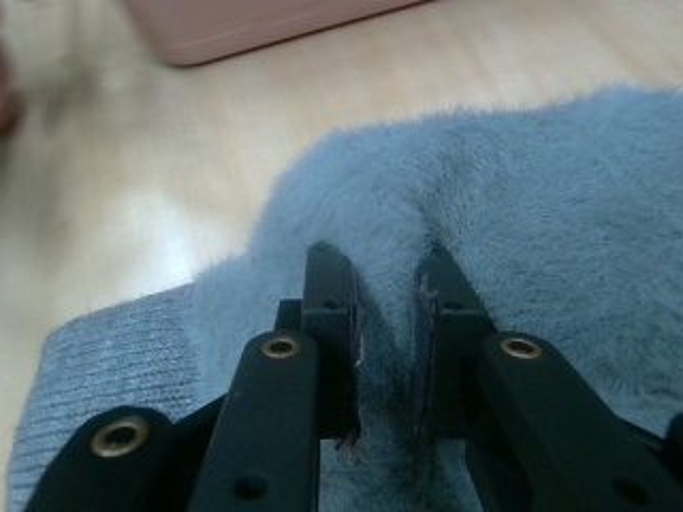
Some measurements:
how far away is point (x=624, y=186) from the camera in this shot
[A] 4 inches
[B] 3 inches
[A]
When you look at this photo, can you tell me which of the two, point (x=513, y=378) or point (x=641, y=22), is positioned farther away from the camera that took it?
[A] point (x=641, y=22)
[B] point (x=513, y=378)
[A]
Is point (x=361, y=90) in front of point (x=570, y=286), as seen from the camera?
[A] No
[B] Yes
[A]
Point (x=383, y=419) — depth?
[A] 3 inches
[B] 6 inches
[A]
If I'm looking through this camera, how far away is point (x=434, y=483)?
3 inches
